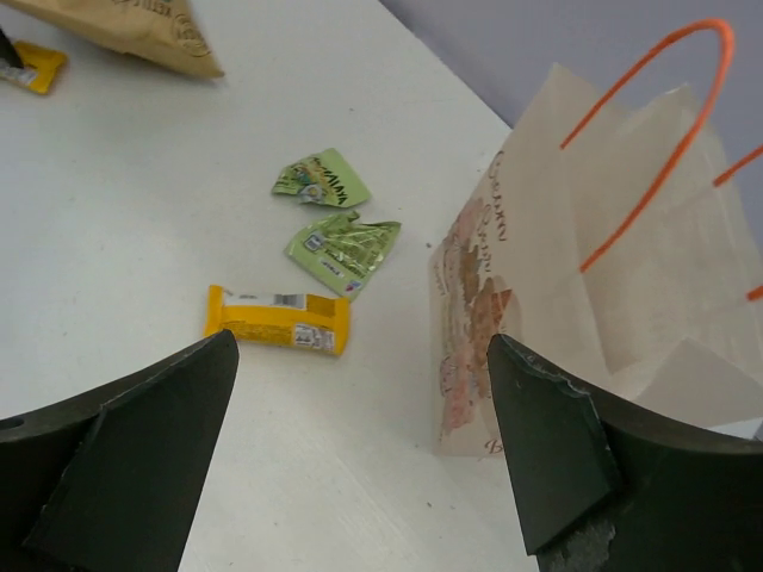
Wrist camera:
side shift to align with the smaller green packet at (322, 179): 62 mm to the left
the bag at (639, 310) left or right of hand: right
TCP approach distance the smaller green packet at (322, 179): 345 mm
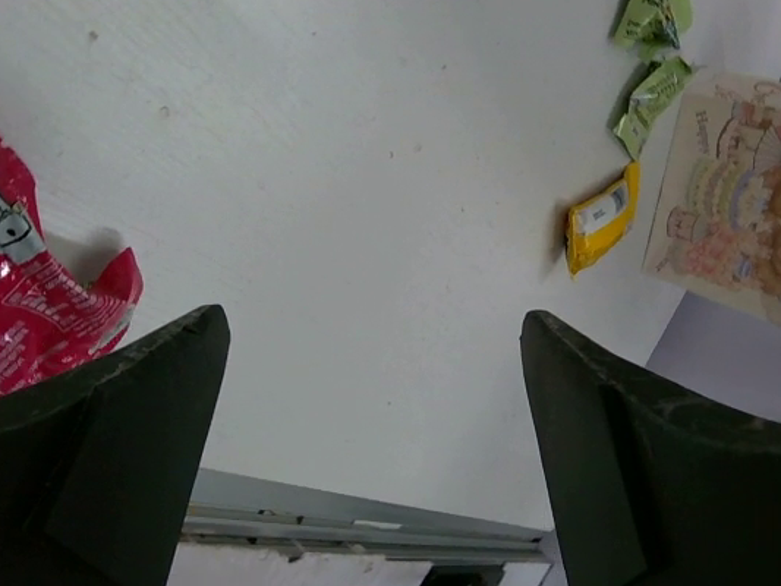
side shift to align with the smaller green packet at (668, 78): 231 mm to the right
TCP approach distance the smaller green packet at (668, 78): 329 mm
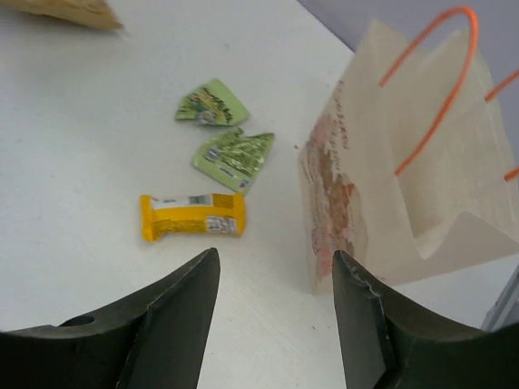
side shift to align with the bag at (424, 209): 156 mm to the right
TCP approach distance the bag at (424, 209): 181 mm
